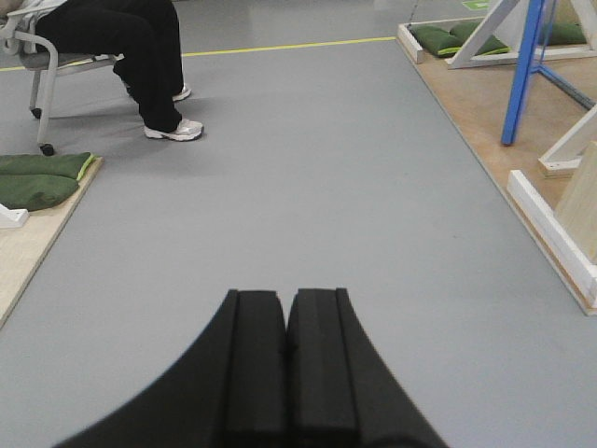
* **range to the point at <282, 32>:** 3.45 meters
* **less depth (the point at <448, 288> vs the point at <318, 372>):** The point at <318, 372>
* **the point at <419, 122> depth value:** 2.10 meters
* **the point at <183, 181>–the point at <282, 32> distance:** 2.02 meters
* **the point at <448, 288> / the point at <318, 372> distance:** 1.27 meters
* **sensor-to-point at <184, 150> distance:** 2.08 meters
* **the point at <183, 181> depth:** 1.86 meters
